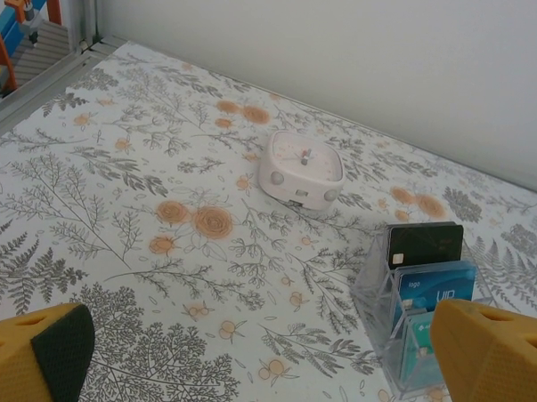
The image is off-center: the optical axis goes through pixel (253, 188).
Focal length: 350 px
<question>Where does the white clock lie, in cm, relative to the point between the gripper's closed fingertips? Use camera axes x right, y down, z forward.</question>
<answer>(5.0, -5.5, 28.4)</answer>
